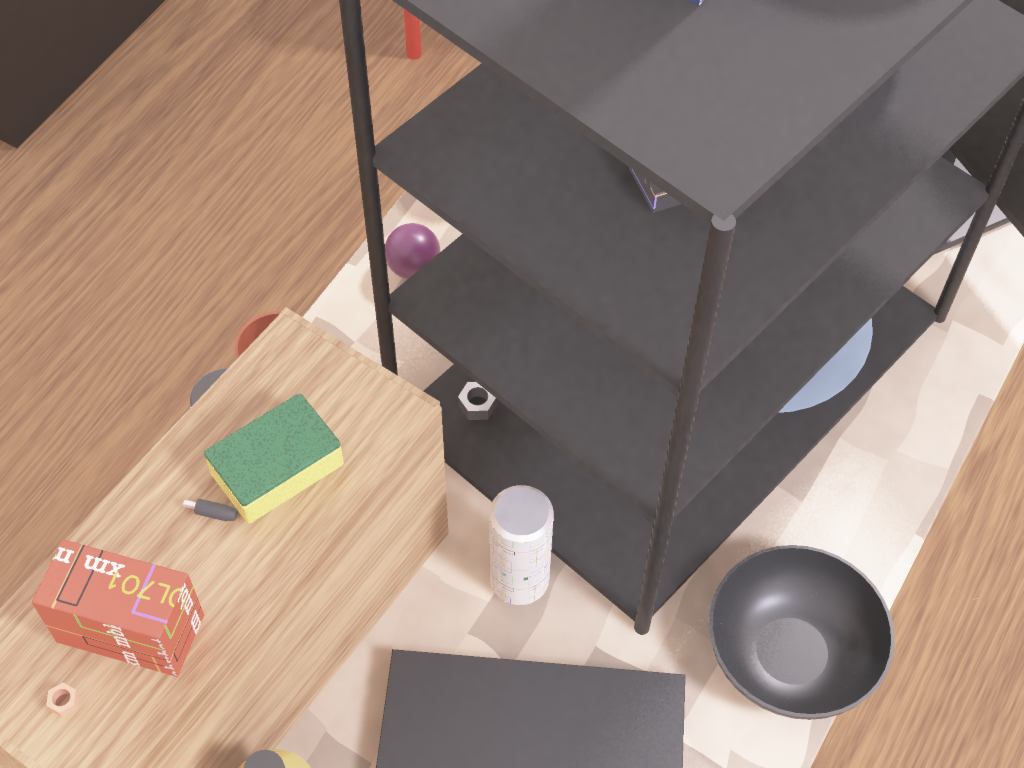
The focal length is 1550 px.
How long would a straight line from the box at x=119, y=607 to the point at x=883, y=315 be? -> Close to 0.83 m.
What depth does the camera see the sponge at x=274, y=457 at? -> I'd say 1.16 m.
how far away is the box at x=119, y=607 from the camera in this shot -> Looks like 1.05 m.
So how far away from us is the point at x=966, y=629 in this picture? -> That's 2.20 m.
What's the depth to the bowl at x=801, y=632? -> 1.36 m or so.
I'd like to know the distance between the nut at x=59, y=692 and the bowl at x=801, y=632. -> ~0.64 m
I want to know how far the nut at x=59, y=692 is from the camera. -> Roughly 1.09 m.
